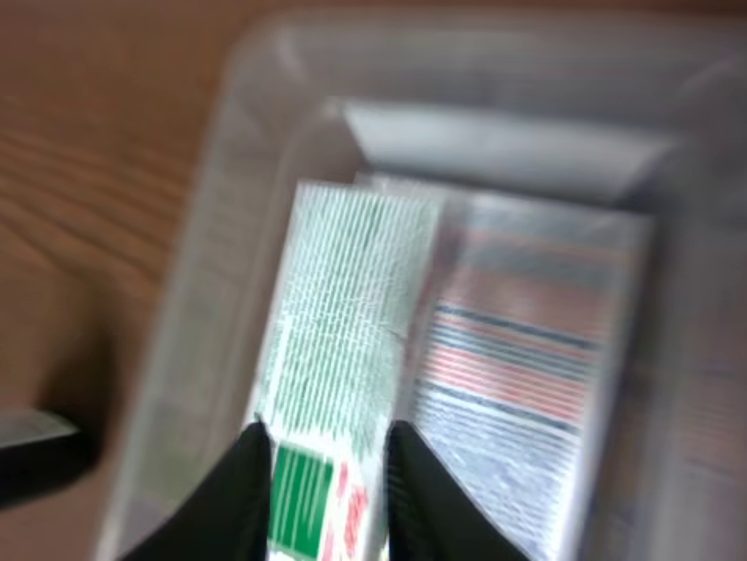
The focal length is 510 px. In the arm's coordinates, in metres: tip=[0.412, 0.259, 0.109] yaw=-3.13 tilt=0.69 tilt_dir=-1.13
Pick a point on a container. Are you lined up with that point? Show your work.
Container: at (648, 115)
Spot straight below the gripper: (412, 422)
Gap right in the picture ~ 0.090 m
Gap up in the picture ~ 0.115 m
Picture right, in the arm's axes = (cos(yaw), sin(yaw)) = (cos(-3.13), sin(-3.13)) = (-1.000, -0.012)
Picture up, in the arm's axes = (-sin(yaw), cos(yaw)) = (0.012, -1.000)
Move = gap right * picture right + gap up * picture up = 0.090 * (-1.000, -0.012) + 0.115 * (0.012, -1.000) = (-0.089, -0.116) m
Goal = tip + move = (0.412, 0.259) + (-0.089, -0.116) = (0.323, 0.143) m
Length of the move = sqrt((-0.089)**2 + (-0.116)**2) = 0.146 m
Lined up (within 0.02 m)? 0.146 >= 0.02, so no
